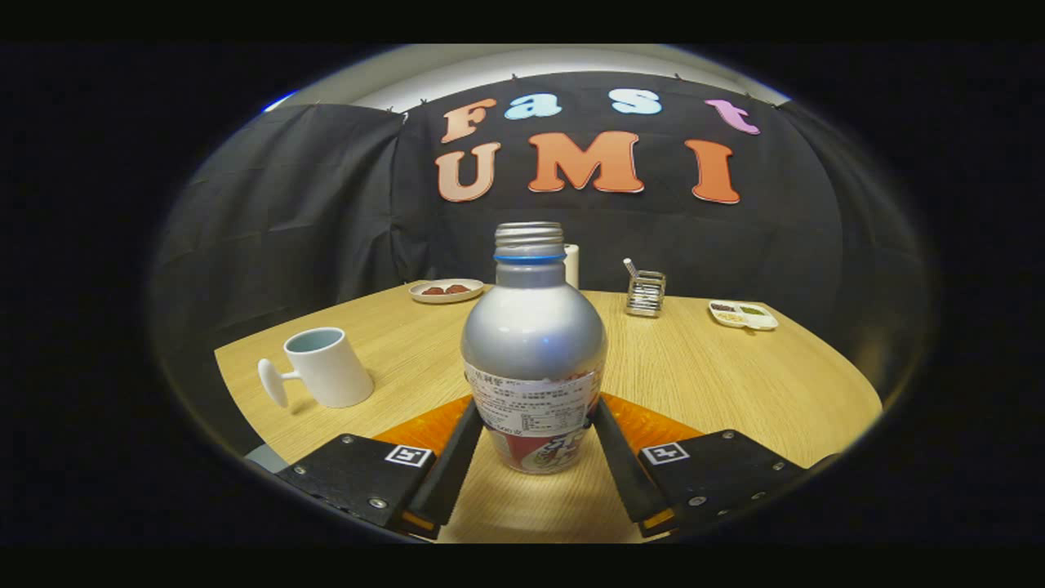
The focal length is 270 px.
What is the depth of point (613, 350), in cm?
36.2
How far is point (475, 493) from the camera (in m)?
0.129
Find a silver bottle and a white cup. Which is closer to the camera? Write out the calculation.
Silver bottle: pixel (535, 331), depth ≈ 9.4 cm
White cup: pixel (328, 368), depth ≈ 18.0 cm
Compare the depths: 9.4 < 18.0
Closer: silver bottle
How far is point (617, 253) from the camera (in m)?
0.821
